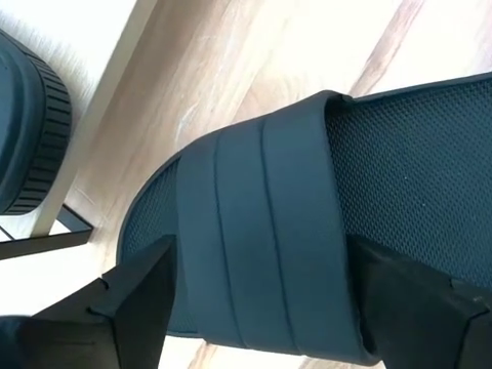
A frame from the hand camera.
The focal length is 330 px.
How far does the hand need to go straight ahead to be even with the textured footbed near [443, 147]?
about 0.9 inches

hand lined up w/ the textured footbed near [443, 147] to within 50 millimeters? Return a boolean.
false

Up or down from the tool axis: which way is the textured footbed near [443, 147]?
up

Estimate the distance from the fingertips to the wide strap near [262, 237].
about 0.1 inches

